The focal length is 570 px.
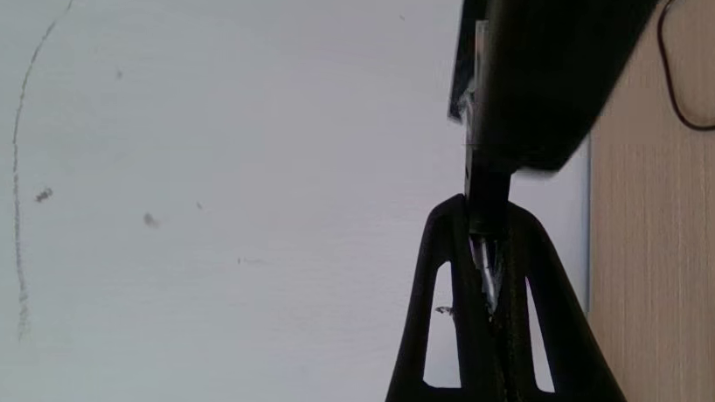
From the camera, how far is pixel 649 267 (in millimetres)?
414

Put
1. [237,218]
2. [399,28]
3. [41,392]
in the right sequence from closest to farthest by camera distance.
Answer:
[41,392], [237,218], [399,28]

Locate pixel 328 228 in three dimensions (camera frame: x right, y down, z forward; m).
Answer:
(-0.018, 0.018, 0.366)

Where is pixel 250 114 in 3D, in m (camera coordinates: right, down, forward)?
(-0.061, -0.050, 0.350)

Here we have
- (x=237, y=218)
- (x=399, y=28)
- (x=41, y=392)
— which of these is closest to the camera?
(x=41, y=392)

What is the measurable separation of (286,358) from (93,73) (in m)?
0.185

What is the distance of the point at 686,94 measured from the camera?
0.405 metres

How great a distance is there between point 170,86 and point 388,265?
169 millimetres

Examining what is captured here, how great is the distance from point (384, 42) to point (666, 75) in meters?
0.220

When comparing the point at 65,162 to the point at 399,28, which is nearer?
the point at 65,162

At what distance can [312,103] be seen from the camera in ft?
1.212

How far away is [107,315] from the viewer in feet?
1.003

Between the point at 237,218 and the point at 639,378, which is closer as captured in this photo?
the point at 237,218

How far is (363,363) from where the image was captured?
368mm

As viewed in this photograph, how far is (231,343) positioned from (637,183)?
0.328 metres

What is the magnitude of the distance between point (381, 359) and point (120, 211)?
181 mm

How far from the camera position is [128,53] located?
324mm

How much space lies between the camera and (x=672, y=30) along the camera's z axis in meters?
0.423

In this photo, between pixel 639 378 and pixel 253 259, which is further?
pixel 639 378

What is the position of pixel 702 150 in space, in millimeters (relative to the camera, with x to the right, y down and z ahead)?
(250, -37, 388)

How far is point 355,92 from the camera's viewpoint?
1.261 feet

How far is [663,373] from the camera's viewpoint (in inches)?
15.41

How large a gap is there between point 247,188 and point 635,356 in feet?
1.037
